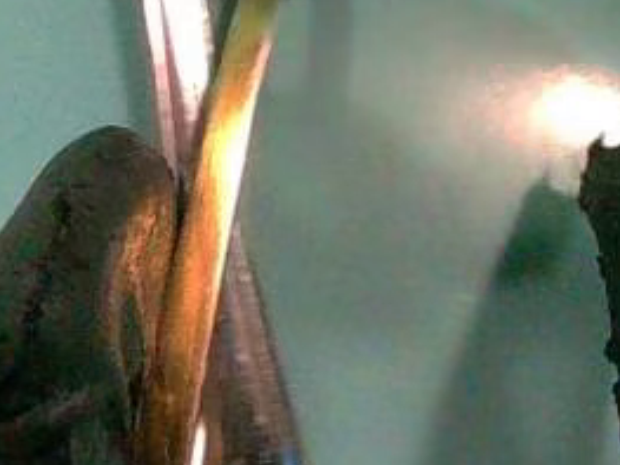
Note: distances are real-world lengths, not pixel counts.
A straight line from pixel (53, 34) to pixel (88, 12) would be 0.5 cm long.
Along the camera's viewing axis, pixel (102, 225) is 8.1 cm out.
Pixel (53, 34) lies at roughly 11.4 cm from the camera.
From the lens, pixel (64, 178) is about 8.4 cm away.
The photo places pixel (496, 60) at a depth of 11.2 cm.
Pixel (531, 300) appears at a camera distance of 10.9 cm.
